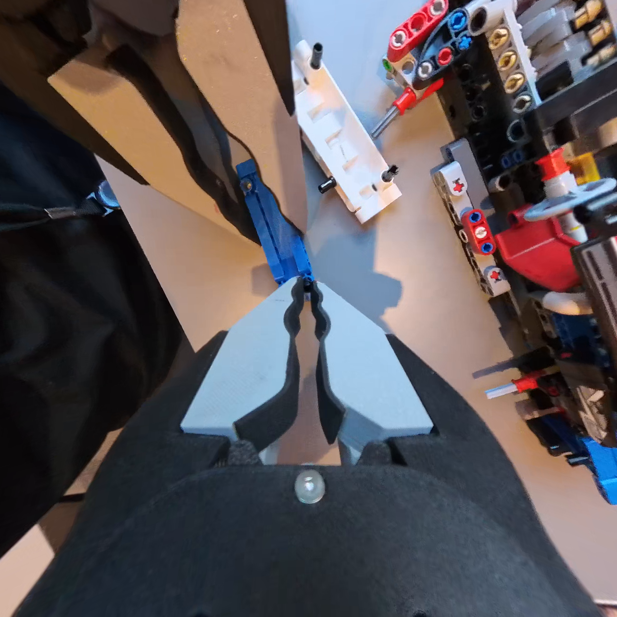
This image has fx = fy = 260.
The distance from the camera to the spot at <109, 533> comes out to 0.05 m.
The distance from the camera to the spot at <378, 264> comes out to 0.16 m.
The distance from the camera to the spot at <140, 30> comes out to 0.10 m.
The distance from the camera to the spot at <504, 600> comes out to 0.04 m.
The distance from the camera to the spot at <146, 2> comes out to 0.09 m.
